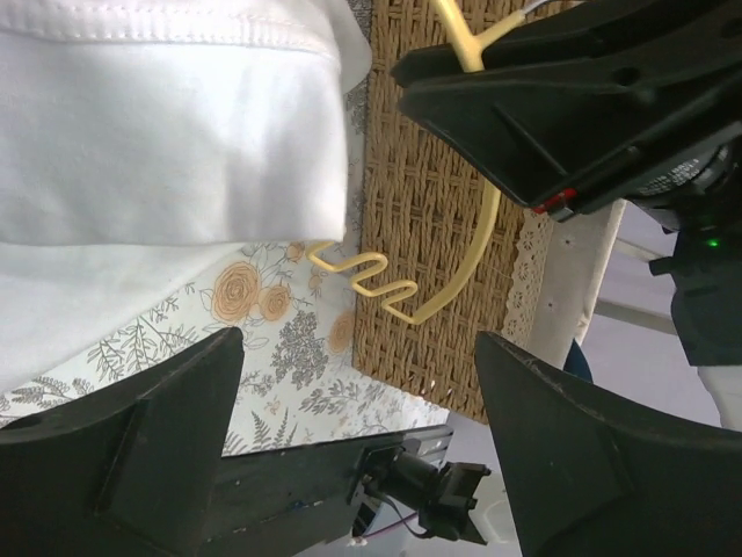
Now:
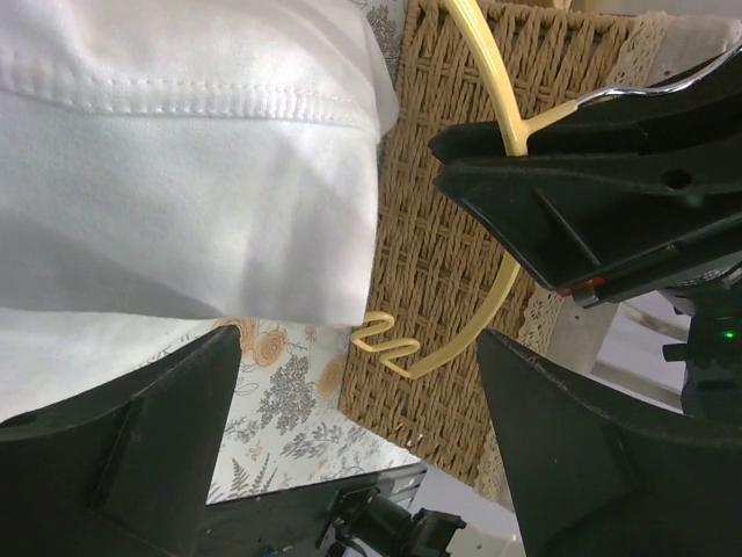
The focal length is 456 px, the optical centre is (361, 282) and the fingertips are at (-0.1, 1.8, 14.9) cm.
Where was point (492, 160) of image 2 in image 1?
[449, 78]
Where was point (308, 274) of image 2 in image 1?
[286, 196]
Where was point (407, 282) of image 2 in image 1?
[403, 231]
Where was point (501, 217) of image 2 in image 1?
[467, 137]
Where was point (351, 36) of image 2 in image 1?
out of view
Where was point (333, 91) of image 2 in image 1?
[285, 16]
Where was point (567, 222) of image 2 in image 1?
[530, 135]
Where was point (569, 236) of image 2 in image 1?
[534, 149]
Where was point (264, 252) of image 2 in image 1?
[243, 175]
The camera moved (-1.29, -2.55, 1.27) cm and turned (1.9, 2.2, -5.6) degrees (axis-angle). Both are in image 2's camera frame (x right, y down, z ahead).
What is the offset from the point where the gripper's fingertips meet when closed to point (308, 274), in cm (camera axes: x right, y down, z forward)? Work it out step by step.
In image 1: (286, 196)
Lens distortion: small
With the camera's turn undone = (286, 196) rotated by (-1.9, -2.2, 5.6) degrees = (276, 203)
Shift in y = 203 - 274 = -71 px
Pixels from centre = 203 - 282 = -79 px
Depth = (focal length * move down - pixels from centre * move ahead) / shift = (456 * (-2.55) - (-79) * 1.27) / (-71) = (-1162.8 - (-100.33)) / (-71) = -1062.47 / (-71) = 15.0 cm
Right of the camera = (x - centre x) * depth / focal length = (308 - 361) * 15.0 / 456 = -1.7 cm
Down from the camera = (y - centre y) * depth / focal length = (274 - 282) * 15.0 / 456 = -0.3 cm
From the fingertips = (right, down, depth) - fingertips = (-1.7, -0.3, 15.0) - (-0.1, 1.8, 14.9) = (-1.6, -2.1, 0.1) cm
If I closed now, would that point be between the fingertips? no
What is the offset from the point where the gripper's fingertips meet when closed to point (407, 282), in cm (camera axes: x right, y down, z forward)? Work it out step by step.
In image 1: (403, 231)
Lens distortion: small
With the camera's turn undone = (403, 231) rotated by (-1.9, -2.2, 5.6) degrees = (389, 250)
Shift in y = 250 - 282 = -32 px
Pixels from centre = 250 - 282 = -32 px
Depth = (focal length * move down - pixels from centre * move ahead) / shift = (456 * (-2.55) - (-32) * 1.27) / (-32) = (-1162.8 - (-40.64)) / (-32) = -1122.16 / (-32) = 35.1 cm
Right of the camera = (x - centre x) * depth / focal length = (407 - 361) * 35.1 / 456 = 3.5 cm
Down from the camera = (y - centre y) * depth / focal length = (282 - 282) * 35.1 / 456 = 0.0 cm
From the fingertips = (right, down, depth) - fingertips = (3.5, 0.0, 35.1) - (-0.1, 1.8, 14.9) = (3.6, -1.8, 20.2) cm
If I closed now, would that point be between the fingertips? no
